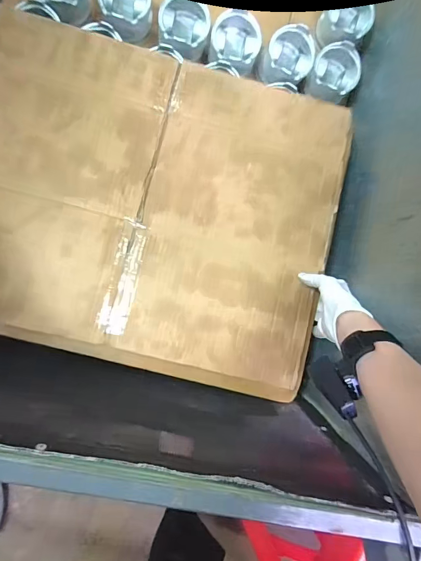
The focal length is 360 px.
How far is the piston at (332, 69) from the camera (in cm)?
70.2
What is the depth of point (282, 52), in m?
0.652
